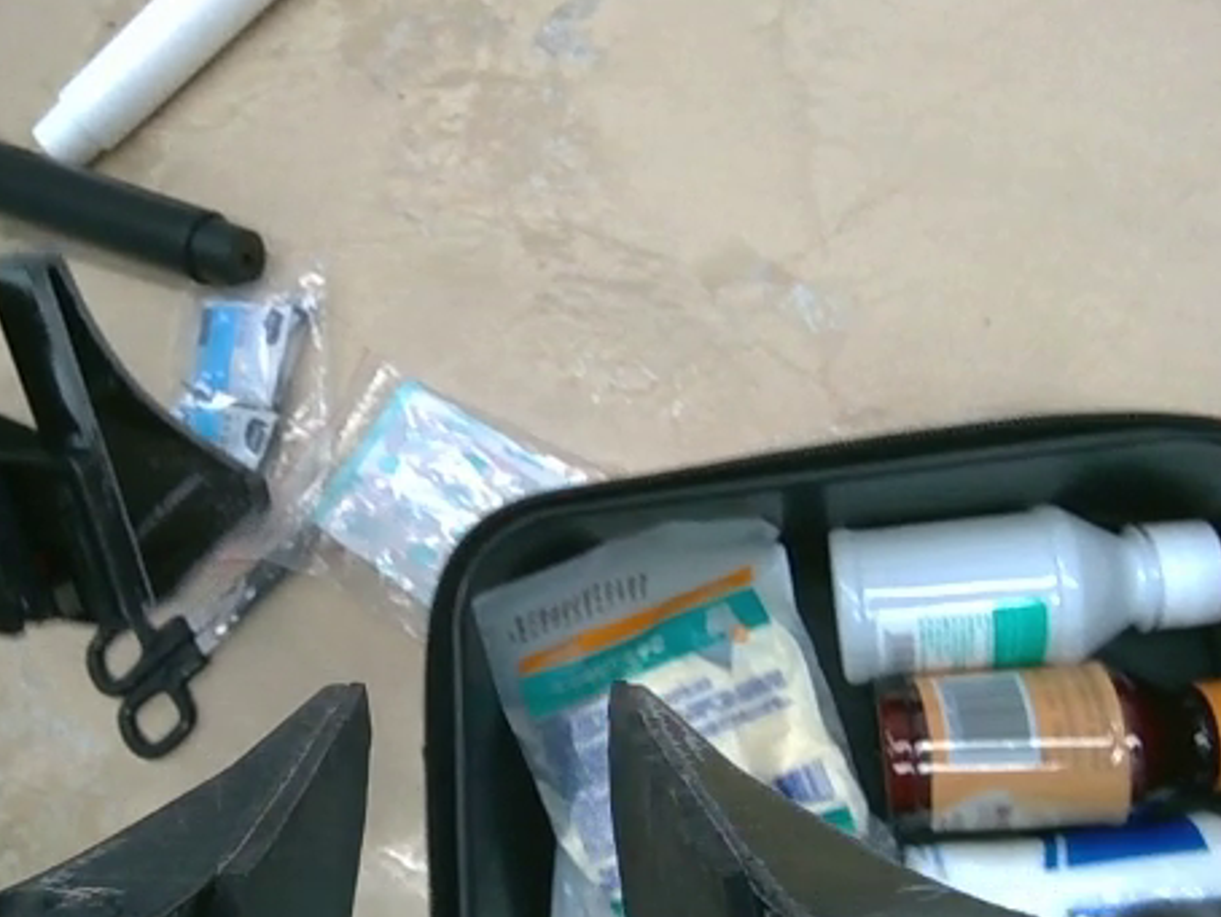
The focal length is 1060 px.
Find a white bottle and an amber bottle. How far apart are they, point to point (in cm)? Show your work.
White bottle: pixel (1012, 592), depth ≈ 28.4 cm
Amber bottle: pixel (1066, 740), depth ≈ 27.2 cm
Gap across the image ≈ 3.9 cm
Depth gap = 28.4 - 27.2 = 1.2 cm
Total distance = sqrt(gap across the image^2 + depth gap^2) = sqrt(3.9^2 + 1.2^2) = 4.1 cm
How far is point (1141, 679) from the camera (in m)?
0.28
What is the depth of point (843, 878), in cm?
7.8
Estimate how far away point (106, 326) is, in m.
0.47
